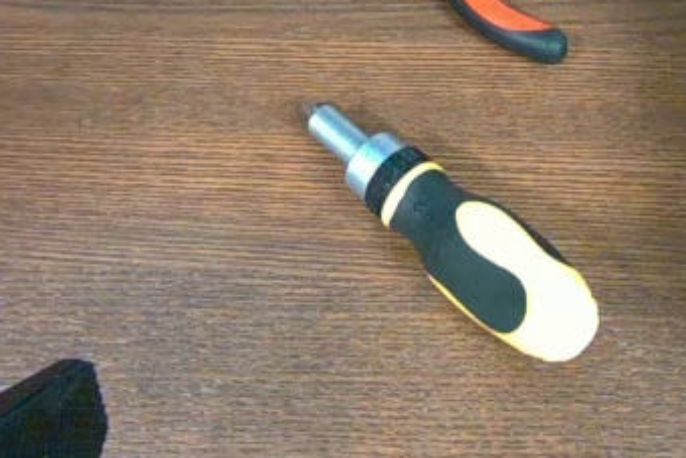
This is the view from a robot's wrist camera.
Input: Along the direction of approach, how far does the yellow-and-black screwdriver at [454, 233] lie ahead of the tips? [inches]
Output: Approx. 3.2 in.
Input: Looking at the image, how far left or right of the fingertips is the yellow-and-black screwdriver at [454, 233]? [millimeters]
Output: Just about 12 mm to the right.
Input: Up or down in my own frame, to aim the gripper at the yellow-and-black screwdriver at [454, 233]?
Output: It's down in the gripper's frame.
